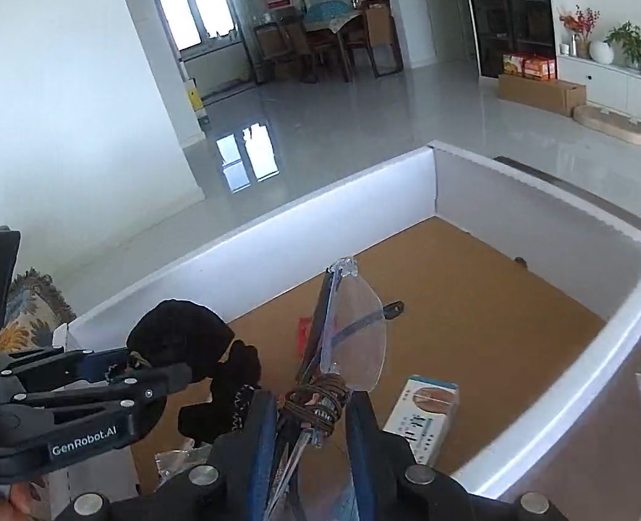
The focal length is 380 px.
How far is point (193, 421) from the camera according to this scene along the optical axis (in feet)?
0.86

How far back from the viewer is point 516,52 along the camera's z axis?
2542 mm

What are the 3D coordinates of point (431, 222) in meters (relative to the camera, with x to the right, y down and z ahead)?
(0.145, -0.051, 0.485)

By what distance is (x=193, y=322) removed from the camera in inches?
9.44

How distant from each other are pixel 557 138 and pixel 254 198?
1838 mm

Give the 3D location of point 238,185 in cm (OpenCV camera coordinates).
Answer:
(-47.1, -44.0, 214.5)

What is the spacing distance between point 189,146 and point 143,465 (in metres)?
3.34

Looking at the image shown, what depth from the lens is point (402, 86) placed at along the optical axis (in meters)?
3.38

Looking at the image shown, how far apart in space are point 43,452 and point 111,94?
1.93 m

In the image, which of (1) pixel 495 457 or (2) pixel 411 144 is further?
(2) pixel 411 144

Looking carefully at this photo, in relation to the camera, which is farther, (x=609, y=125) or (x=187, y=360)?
(x=609, y=125)

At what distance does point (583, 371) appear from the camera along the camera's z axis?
0.557ft

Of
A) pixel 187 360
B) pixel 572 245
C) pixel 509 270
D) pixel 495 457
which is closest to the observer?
pixel 495 457

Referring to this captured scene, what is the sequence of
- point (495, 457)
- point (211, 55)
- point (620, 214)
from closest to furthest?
point (495, 457) → point (620, 214) → point (211, 55)

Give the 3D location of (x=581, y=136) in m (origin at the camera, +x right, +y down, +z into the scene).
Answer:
(1.631, -0.833, 1.893)

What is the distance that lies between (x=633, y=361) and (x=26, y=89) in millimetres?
2171

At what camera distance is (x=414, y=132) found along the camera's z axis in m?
2.31

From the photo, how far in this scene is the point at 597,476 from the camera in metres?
0.19

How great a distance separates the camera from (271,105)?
3.75m

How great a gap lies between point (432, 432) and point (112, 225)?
200.6 centimetres

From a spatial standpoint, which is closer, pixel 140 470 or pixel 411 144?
pixel 140 470

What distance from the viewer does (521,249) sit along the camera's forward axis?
379 millimetres

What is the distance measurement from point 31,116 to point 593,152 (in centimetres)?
296.1
